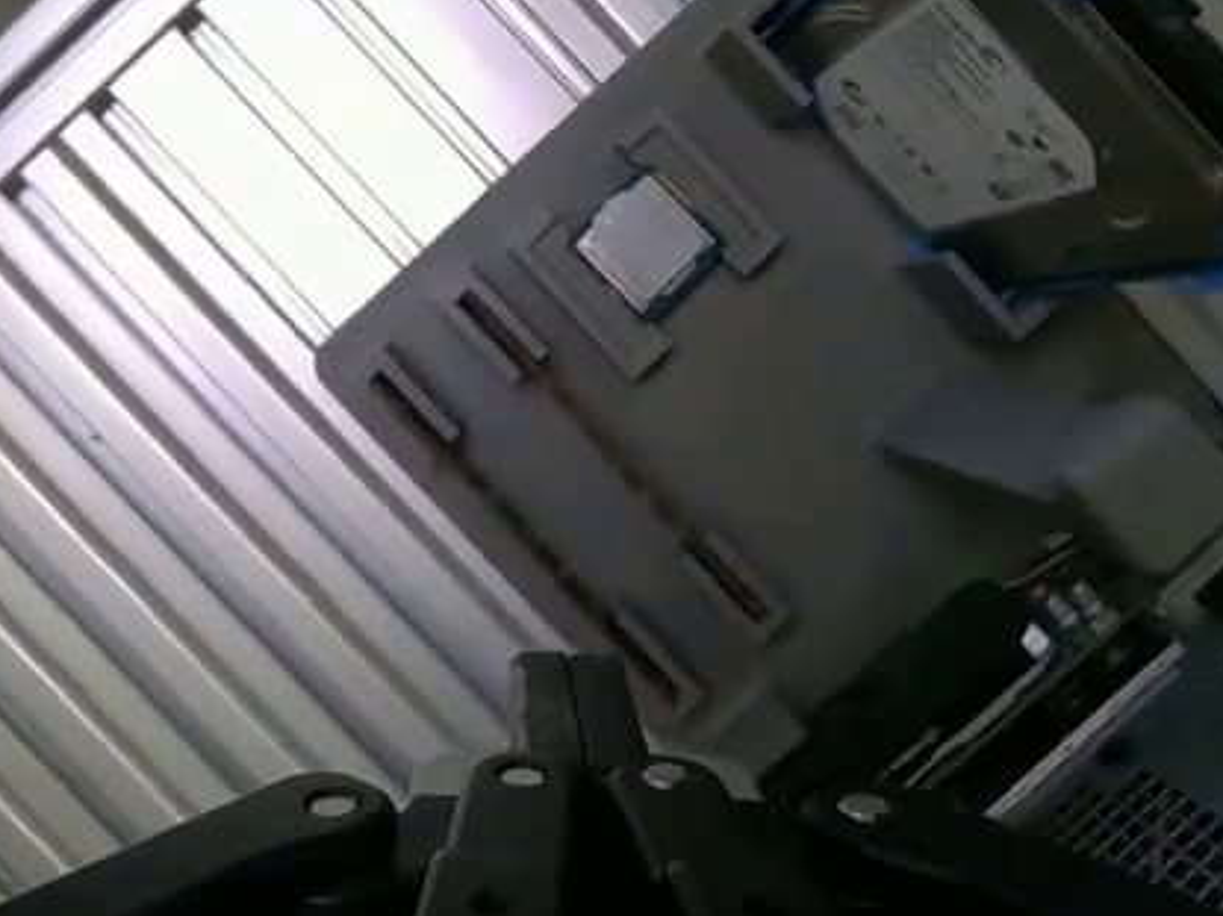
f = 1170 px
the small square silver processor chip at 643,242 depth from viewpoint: 35.9 centimeters
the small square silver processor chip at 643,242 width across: 3.6 centimeters
